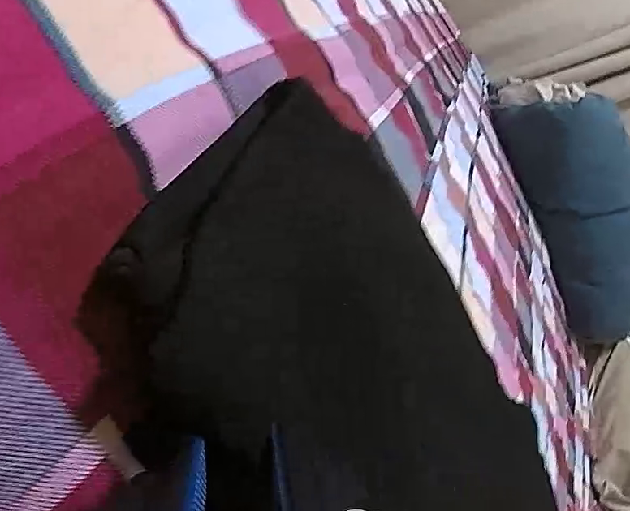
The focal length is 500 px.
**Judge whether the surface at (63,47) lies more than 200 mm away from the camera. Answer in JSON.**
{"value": false}

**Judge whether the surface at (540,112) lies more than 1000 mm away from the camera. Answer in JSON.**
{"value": false}

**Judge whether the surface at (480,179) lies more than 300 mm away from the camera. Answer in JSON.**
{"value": true}

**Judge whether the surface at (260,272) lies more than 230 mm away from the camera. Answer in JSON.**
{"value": false}

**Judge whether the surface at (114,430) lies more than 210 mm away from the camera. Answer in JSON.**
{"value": false}

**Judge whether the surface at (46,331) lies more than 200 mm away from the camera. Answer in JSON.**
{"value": false}

